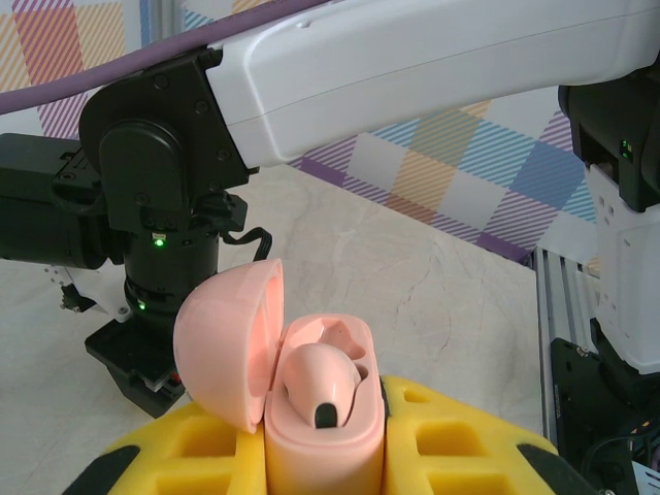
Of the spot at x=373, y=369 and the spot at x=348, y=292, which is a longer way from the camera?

spot at x=348, y=292

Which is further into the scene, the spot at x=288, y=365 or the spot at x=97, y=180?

spot at x=97, y=180

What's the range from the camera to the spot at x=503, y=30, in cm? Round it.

16

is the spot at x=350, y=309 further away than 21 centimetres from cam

yes

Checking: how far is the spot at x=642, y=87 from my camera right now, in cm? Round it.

18

